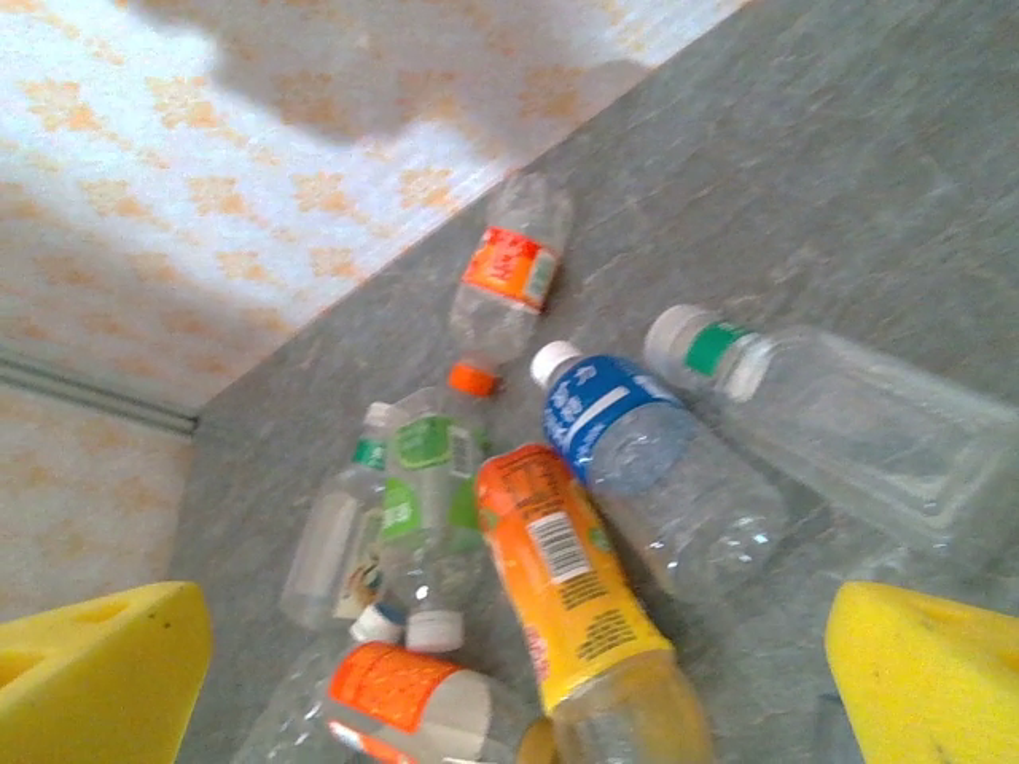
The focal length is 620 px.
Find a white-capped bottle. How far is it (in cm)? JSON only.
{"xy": [897, 444], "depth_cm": 21.7}
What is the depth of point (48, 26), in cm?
42.5
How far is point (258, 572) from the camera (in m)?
0.59
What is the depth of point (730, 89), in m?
0.40
